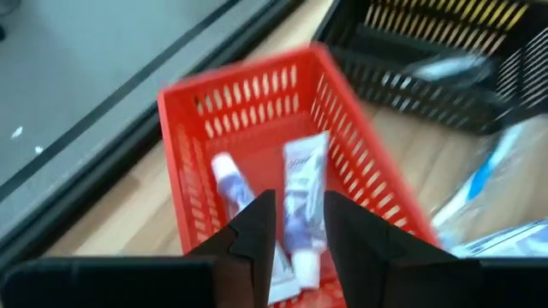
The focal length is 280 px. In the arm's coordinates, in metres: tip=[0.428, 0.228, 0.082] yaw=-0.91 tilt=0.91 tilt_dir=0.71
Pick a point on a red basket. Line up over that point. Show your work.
Red basket: pixel (246, 107)
Spot straight below the gripper: (300, 243)
Offset right in the picture ≈ -0.035 m
Offset up in the picture ≈ 0.097 m
Picture right, in the arm's axes = (cos(yaw), sin(yaw)) = (cos(-0.91), sin(-0.91)) = (0.614, -0.790)
Picture up, in the arm's axes = (-sin(yaw), cos(yaw)) = (0.790, 0.614)
Move = offset right * picture right + offset up * picture up = -0.035 * (0.614, -0.790) + 0.097 * (0.790, 0.614) = (0.055, 0.087) m
Target = tip + move = (0.428, 0.228) + (0.055, 0.087) = (0.483, 0.315) m
Distance to move = sqrt(0.055^2 + 0.087^2) = 0.103 m
Lined up before the move (within 0.02 m)? 0.103 >= 0.02, so no
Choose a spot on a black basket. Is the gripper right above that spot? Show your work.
Black basket: pixel (381, 34)
Spot straight below the gripper: (300, 243)
Offset right in the picture ≈ 0.086 m
Offset up in the picture ≈ 0.193 m
Picture right, in the arm's axes = (cos(yaw), sin(yaw)) = (cos(-0.91), sin(-0.91)) = (0.614, -0.790)
Picture up, in the arm's axes = (-sin(yaw), cos(yaw)) = (0.790, 0.614)
Move = offset right * picture right + offset up * picture up = 0.086 * (0.614, -0.790) + 0.193 * (0.790, 0.614) = (0.205, 0.051) m
Target = tip + move = (0.428, 0.228) + (0.205, 0.051) = (0.633, 0.279) m
Distance to move = sqrt(0.205^2 + 0.051^2) = 0.211 m
Lined up (within 0.02 m)? 0.211 >= 0.02, so no
